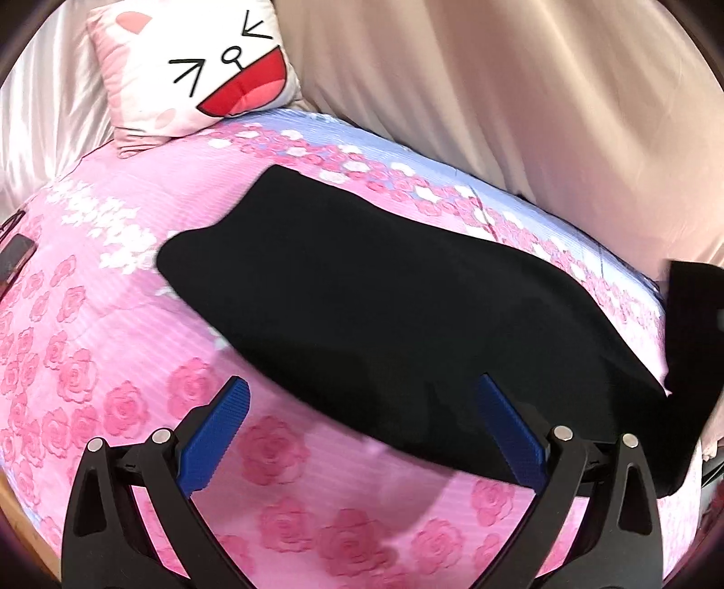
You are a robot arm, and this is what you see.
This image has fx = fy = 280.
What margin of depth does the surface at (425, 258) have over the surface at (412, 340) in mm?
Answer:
45
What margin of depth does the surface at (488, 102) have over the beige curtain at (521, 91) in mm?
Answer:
51
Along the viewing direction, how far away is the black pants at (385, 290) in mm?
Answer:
200
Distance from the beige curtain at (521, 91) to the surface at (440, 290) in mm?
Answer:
334
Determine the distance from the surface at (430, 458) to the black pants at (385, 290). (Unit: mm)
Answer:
118
